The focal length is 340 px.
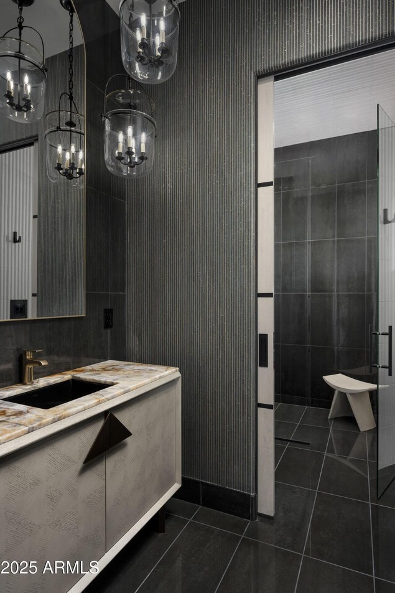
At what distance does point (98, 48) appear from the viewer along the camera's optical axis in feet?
6.87

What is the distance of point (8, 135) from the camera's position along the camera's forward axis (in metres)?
1.49

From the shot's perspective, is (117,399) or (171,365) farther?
(171,365)

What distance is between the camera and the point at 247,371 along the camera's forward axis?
1901 mm

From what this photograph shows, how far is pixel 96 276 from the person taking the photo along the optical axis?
2.05 m

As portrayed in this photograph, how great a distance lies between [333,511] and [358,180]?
6.78 feet

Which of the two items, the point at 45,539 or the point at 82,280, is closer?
the point at 45,539

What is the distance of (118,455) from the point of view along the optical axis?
1409 mm

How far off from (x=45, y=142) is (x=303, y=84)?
1.51 metres

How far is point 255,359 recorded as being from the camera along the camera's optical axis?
6.26ft

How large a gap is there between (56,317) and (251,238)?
3.69ft

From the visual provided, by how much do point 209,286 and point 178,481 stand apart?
1.10 m

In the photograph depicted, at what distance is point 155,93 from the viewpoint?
222cm

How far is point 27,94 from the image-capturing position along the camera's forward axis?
1539 millimetres

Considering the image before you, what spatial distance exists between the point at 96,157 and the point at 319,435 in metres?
2.44

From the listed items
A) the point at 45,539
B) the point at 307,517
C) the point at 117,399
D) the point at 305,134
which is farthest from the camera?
the point at 305,134

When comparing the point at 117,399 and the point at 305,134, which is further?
the point at 305,134

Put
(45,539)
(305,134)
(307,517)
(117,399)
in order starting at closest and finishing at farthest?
(45,539) → (117,399) → (307,517) → (305,134)

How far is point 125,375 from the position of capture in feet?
5.69

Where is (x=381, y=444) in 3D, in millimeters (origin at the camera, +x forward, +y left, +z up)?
(2037, -1107, -890)

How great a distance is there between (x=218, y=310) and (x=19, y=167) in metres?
1.23

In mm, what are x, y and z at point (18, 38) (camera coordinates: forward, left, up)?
(1526, 806, 1162)

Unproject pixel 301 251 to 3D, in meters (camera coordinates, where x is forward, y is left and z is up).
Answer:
(2.39, -0.73, 0.32)
